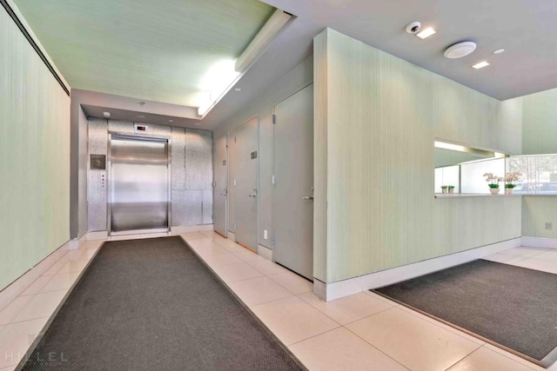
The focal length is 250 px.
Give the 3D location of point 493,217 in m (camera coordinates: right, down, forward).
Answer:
(3.77, 0.57, 4.34)

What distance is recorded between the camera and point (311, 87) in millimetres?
2934

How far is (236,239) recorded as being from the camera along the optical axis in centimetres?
504

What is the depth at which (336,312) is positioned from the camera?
7.44ft

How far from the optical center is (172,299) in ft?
8.29

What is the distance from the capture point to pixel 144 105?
16.5 ft

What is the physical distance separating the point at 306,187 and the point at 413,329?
5.60 ft

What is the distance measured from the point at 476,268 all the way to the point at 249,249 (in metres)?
3.48

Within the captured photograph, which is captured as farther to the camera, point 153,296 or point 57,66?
point 57,66

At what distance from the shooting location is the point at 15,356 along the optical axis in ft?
5.32

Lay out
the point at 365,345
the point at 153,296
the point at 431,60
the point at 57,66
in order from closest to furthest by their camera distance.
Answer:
1. the point at 365,345
2. the point at 153,296
3. the point at 431,60
4. the point at 57,66

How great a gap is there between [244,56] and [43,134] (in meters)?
2.87

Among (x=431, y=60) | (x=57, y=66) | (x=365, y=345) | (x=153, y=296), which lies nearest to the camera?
(x=365, y=345)

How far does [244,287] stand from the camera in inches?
111

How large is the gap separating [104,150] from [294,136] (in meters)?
4.62

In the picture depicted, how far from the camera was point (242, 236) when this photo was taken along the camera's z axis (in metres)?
4.78

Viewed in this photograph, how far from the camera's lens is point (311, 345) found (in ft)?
5.86

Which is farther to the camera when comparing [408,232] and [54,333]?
[408,232]

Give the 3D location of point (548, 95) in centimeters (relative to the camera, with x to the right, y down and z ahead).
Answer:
(556, -186, 509)

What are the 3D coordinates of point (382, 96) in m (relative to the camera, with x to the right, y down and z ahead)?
(1.23, -1.05, 2.91)

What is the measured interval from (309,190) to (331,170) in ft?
1.74

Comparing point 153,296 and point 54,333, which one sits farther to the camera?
point 153,296

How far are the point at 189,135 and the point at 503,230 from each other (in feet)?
22.9
